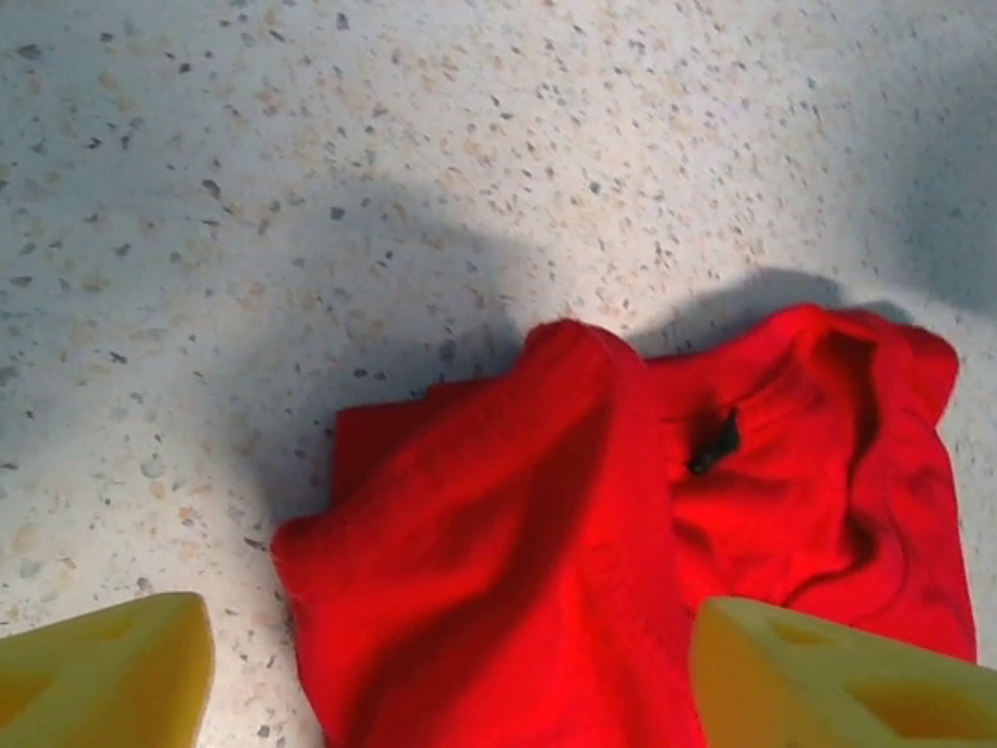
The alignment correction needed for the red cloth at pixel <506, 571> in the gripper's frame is 0.011m right and 0.021m down.
